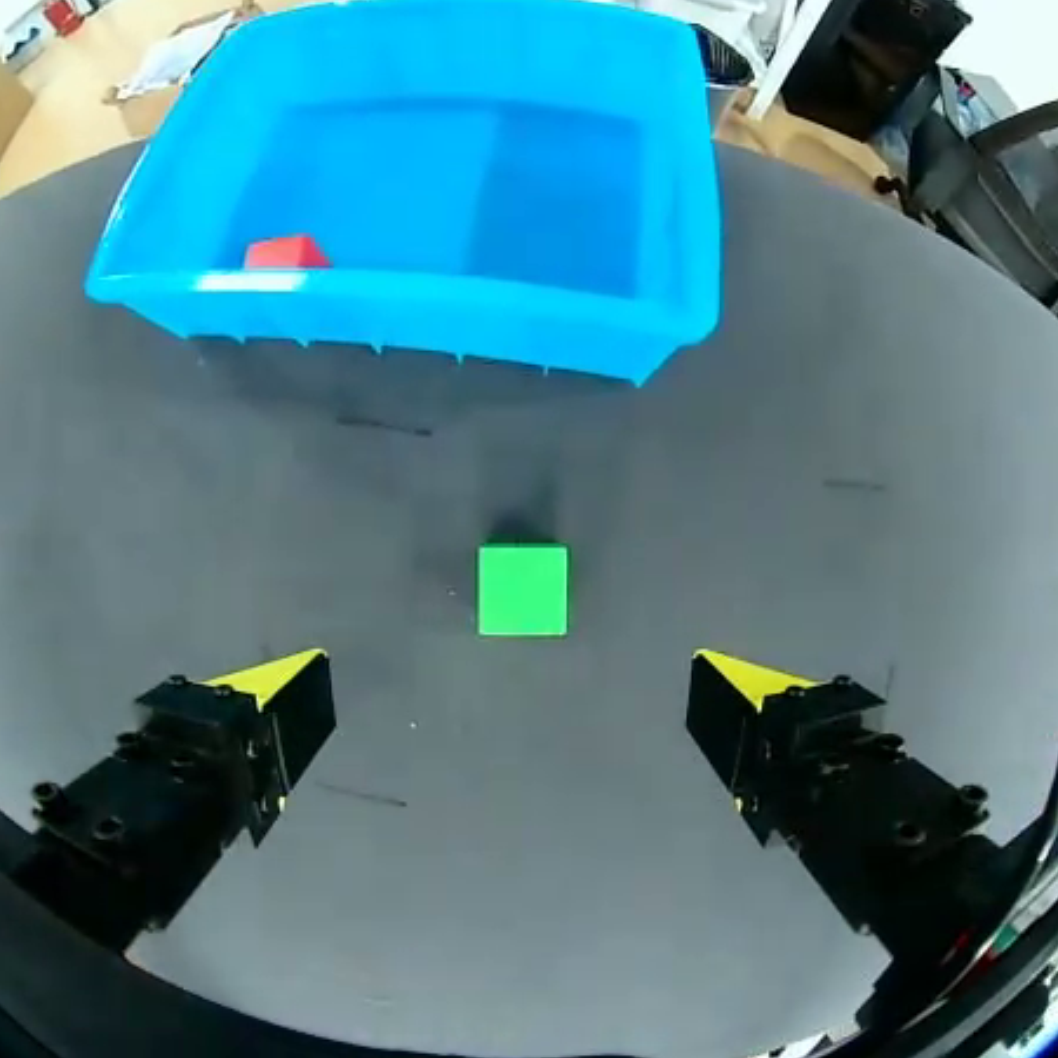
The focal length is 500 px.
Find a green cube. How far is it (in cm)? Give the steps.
Location: (520, 577)
Edge pixels: (523, 544), (523, 635)
Span in pixels = 635 - 544 = 91 px
Real span ≈ 3.0 cm
Distance = focal length × real span / span in pixels = 500 × 3.0 / 91 = 16.5 cm
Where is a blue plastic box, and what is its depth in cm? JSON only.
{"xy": [494, 161], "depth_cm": 19.9}
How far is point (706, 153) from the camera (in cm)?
12.8
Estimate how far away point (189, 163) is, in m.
0.151
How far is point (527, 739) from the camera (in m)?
0.180
